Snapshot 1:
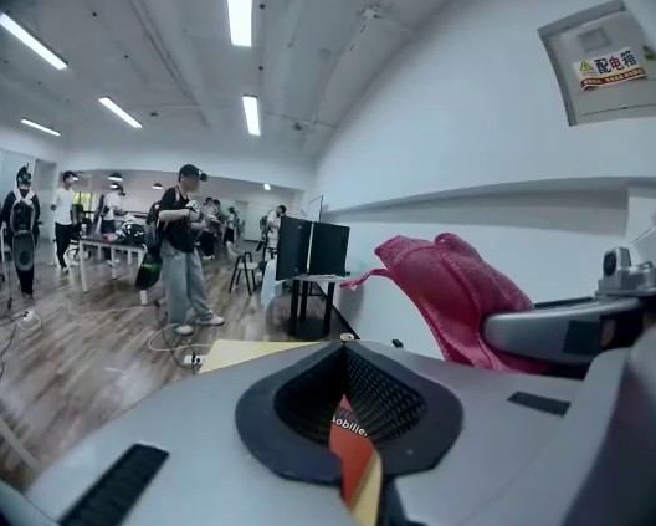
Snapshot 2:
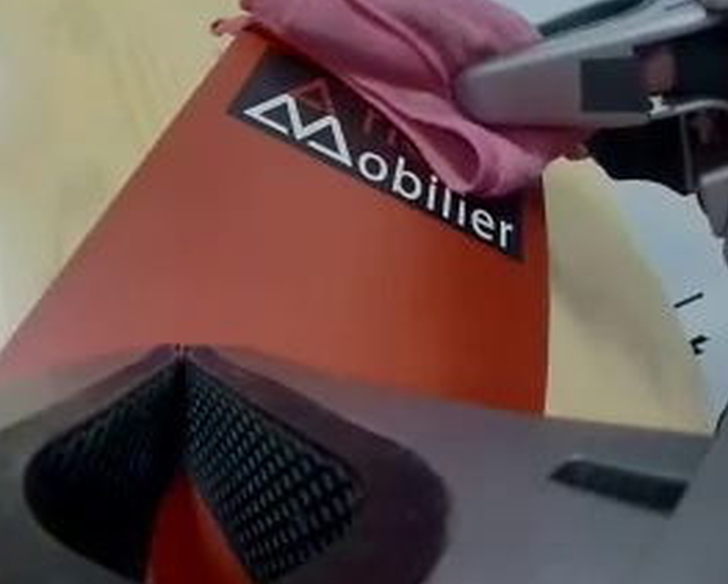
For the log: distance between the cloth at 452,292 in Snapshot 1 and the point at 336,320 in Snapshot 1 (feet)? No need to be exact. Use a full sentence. In the real scene, the cloth at 452,292 in Snapshot 1 and the point at 336,320 in Snapshot 1 are separated by 8 feet, point to point.
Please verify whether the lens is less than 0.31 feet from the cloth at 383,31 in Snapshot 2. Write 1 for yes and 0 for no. 0
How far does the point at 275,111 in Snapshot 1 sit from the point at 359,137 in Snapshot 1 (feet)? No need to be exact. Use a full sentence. From the point at 359,137 in Snapshot 1 to the point at 275,111 in Snapshot 1 it is 7 feet.
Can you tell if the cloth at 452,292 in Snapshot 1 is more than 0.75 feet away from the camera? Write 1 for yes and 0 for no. 0
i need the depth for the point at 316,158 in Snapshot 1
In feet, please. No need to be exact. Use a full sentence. The scene depth at the point at 316,158 in Snapshot 1 is 14 feet.
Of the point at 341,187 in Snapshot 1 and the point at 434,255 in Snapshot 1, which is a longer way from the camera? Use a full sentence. Of the point at 341,187 in Snapshot 1 and the point at 434,255 in Snapshot 1, the more distant from the viewpoint is the point at 341,187 in Snapshot 1.
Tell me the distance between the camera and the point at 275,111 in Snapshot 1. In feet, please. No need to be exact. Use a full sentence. The scene depth at the point at 275,111 in Snapshot 1 is 9 feet.
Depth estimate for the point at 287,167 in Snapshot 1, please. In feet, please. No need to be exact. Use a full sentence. The distance from the camera to the point at 287,167 in Snapshot 1 is 14 feet.
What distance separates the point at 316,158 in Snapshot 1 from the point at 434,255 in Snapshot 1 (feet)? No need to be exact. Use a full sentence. The point at 434,255 in Snapshot 1 lies at a distance from the point at 316,158 in Snapshot 1 of about 16 feet.
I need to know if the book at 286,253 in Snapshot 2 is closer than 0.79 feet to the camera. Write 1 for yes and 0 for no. 1
